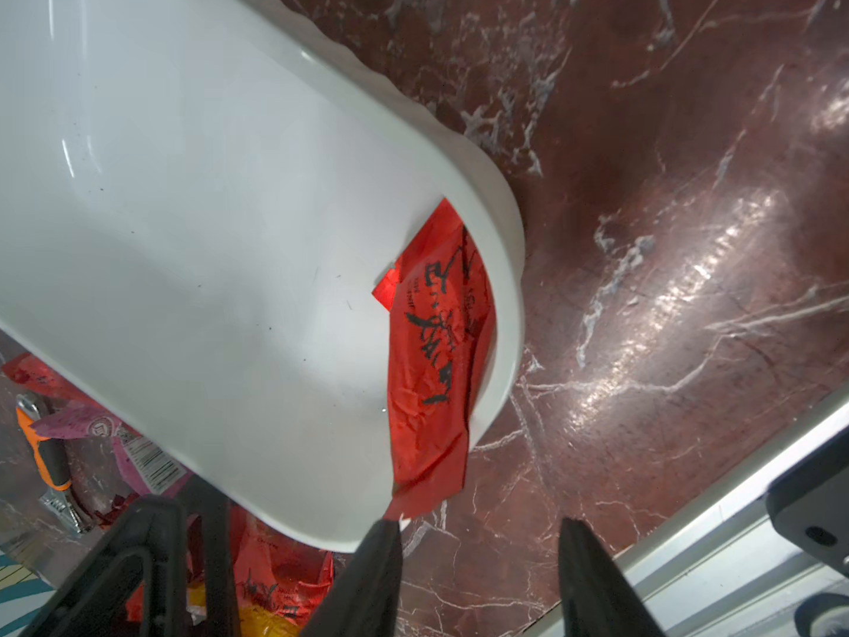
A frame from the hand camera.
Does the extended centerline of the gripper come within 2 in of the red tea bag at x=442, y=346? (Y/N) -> Y
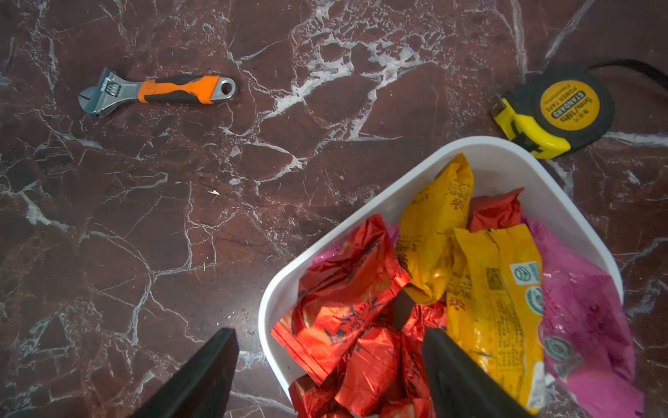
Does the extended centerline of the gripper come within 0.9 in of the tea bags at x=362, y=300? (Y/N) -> N
